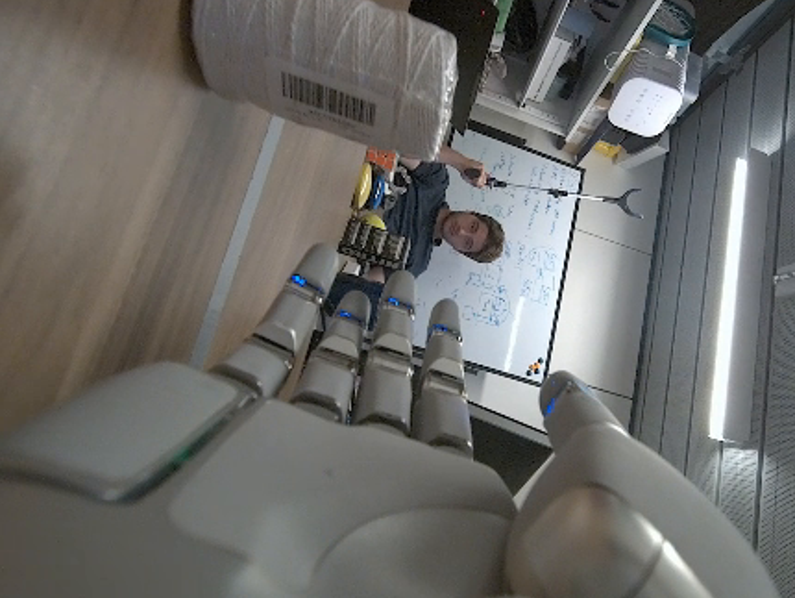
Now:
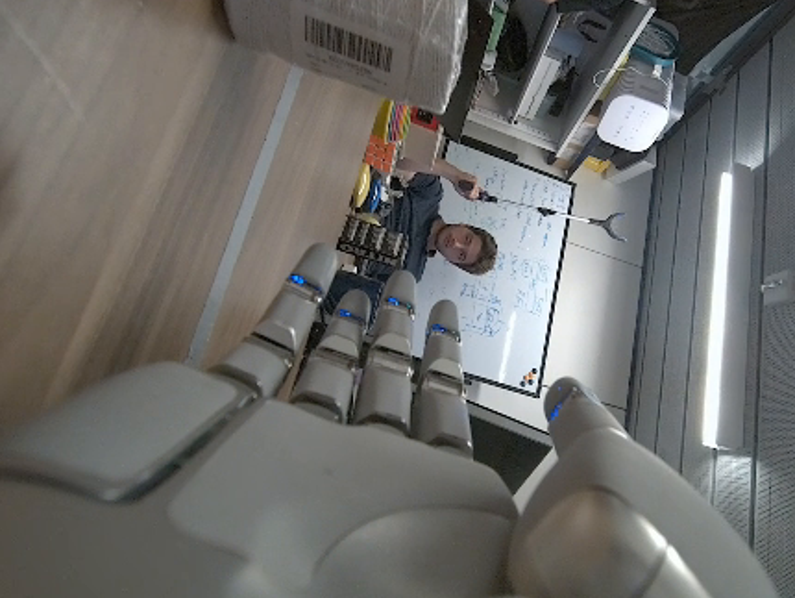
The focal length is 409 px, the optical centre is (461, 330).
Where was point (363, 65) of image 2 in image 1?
[345, 120]
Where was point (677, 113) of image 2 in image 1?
[691, 96]
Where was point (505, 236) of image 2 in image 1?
[512, 223]
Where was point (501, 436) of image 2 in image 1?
[504, 438]
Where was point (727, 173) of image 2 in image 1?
[742, 159]
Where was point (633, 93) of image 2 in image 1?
[646, 76]
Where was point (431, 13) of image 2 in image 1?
[416, 68]
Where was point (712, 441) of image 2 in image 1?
[719, 434]
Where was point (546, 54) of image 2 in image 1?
[556, 35]
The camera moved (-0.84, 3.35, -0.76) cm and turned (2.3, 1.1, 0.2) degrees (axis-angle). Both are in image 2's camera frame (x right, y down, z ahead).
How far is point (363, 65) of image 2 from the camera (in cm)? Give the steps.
In image 1: (345, 120)
Lens distortion: small, but non-square pixels can throw off triangulation
Depth: about 17.8 cm
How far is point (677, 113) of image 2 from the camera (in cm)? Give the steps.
In image 1: (691, 96)
Lens distortion: small, but non-square pixels can throw off triangulation
Depth: about 220.3 cm
